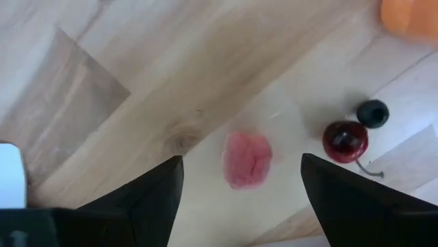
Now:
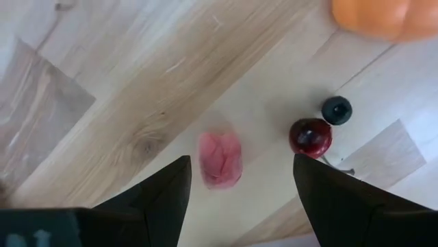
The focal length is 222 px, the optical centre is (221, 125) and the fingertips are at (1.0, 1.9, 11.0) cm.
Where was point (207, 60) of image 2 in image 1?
[247, 59]
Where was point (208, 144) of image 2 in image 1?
[239, 143]
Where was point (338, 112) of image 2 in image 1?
[375, 116]
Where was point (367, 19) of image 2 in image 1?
[421, 23]
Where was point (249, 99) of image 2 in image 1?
[284, 100]
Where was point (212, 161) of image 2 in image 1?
[243, 161]
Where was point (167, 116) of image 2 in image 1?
[202, 114]
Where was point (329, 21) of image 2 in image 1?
[375, 23]
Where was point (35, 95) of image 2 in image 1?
[70, 87]
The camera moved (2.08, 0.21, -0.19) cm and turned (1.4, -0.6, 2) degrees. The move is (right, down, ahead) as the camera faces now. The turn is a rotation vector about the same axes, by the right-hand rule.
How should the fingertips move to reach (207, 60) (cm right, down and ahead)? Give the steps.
Match in image 1: (247, 59)
Lens distortion: small
Without the rotation = (247, 59) rotated by (-1.4, 0.6, -2) degrees = (247, 64)
Disparity in x = 247 - 207 = 40 px
Pixels from centre = 247 - 221 = 26 px
Depth = (focal length * move right - pixels from centre * move ahead) / disparity = (222 * 2.08 - 26 * (-0.19)) / 40 = (461.76 - (-4.94)) / 40 = 466.7 / 40 = 11.7 cm
Right of the camera = (x - centre x) * depth / focal length = (207 - 221) * 11.7 / 222 = -0.7 cm
Down from the camera = (y - centre y) * depth / focal length = (60 - 125) * 11.7 / 222 = -3.4 cm
Offset = (right, down, depth) - fingertips = (-0.7, -3.4, 11.7) - (1.0, 1.9, 11.0) = (-1.7, -5.3, 0.7) cm
Between the fingers? no
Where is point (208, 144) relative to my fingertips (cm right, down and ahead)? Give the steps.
Match in image 1: (239, 143)
Lens distortion: small
Without the rotation = (239, 143) rotated by (-1.4, 0.6, -2) degrees = (242, 148)
Disparity in x = 242 - 208 = 34 px
Pixels from centre = 242 - 221 = 21 px
Depth = (focal length * move right - pixels from centre * move ahead) / disparity = (222 * 2.08 - 21 * (-0.19)) / 34 = (461.76 - (-3.99)) / 34 = 465.75 / 34 = 13.7 cm
Right of the camera = (x - centre x) * depth / focal length = (208 - 221) * 13.7 / 222 = -0.8 cm
Down from the camera = (y - centre y) * depth / focal length = (144 - 125) * 13.7 / 222 = 1.2 cm
Offset = (right, down, depth) - fingertips = (-0.8, 1.2, 13.7) - (1.0, 1.9, 11.0) = (-1.8, -0.7, 2.7) cm
Between the fingers? no
